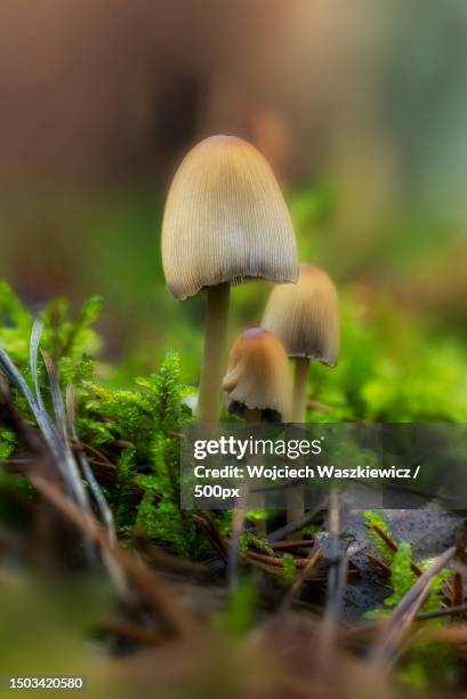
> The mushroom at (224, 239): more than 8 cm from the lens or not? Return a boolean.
True
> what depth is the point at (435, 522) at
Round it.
16 cm
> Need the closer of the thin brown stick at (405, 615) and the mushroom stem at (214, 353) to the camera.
The thin brown stick
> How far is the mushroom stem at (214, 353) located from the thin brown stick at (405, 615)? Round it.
5 cm
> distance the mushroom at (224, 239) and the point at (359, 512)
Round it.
5 cm
